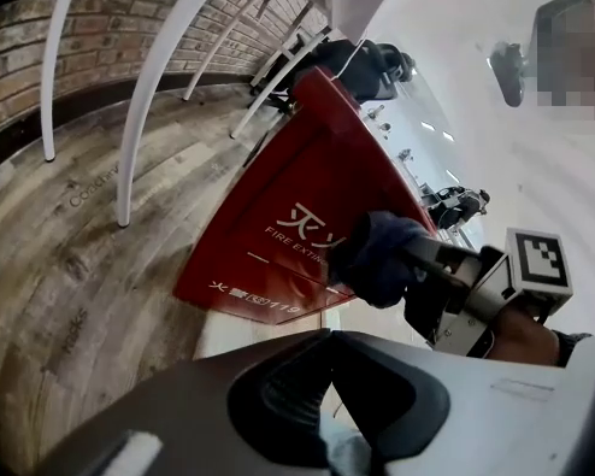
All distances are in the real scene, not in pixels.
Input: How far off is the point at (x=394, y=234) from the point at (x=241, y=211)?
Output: Approximately 17.2 cm.
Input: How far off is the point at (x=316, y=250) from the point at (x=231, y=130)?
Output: Approximately 102.4 cm.
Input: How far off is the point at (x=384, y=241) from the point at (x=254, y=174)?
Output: Approximately 14.8 cm.
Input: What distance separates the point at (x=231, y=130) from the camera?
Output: Approximately 95.3 cm.
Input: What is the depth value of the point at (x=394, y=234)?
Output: The depth is 17.4 cm.
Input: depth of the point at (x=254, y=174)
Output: Approximately 17.3 cm.
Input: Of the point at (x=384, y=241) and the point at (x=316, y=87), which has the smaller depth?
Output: The point at (x=316, y=87), by the look of it.
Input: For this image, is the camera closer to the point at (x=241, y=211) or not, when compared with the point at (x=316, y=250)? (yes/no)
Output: yes
